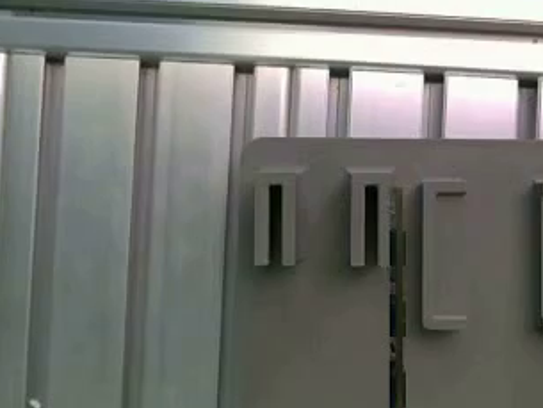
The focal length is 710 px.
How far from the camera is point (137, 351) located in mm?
302

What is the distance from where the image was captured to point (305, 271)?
28.8 cm

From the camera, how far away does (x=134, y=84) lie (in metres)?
0.298

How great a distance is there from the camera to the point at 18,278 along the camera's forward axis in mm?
306

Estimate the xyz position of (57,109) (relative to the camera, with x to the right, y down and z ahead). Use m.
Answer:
(-0.088, -0.040, 0.303)

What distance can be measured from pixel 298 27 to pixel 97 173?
0.339 ft

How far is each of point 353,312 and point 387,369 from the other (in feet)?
0.088

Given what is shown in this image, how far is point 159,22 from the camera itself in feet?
1.004

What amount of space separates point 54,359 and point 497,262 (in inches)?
7.36

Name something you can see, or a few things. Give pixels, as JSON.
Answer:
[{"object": "ram", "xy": [397, 309]}]

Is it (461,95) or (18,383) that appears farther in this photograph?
(18,383)

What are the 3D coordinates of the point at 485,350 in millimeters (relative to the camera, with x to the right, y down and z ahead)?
(87, 59, 281)

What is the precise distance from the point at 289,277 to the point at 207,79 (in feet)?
0.290

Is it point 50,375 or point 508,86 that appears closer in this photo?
point 508,86

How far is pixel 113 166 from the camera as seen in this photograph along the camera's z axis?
0.300 m

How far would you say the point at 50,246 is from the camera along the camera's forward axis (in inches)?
11.96

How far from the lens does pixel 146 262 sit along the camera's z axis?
0.985 feet
